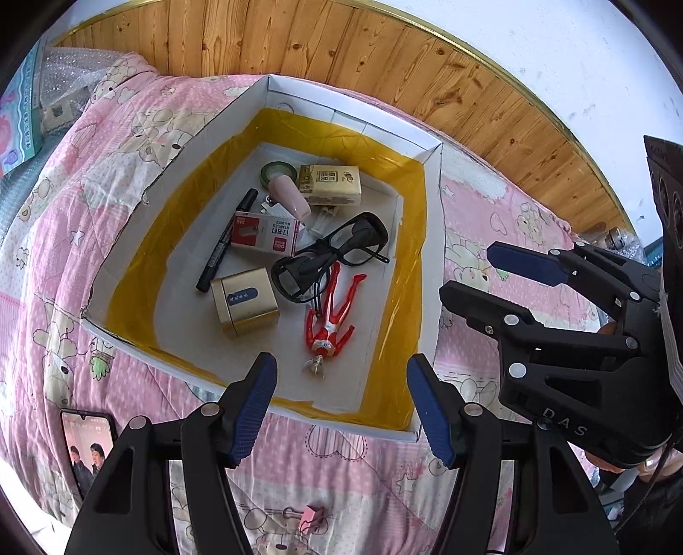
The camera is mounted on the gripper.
1. Which is the more faraway one, the gold tin or the red staple box?
1) the red staple box
2) the gold tin
1
2. Tell me how wide the red staple box is.
1) 38 mm
2) 26 mm
3) 18 mm
1
3. How far is it from the red staple box located at (262, 238) over to the quilt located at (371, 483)?
1) 281 mm
2) 597 mm
1
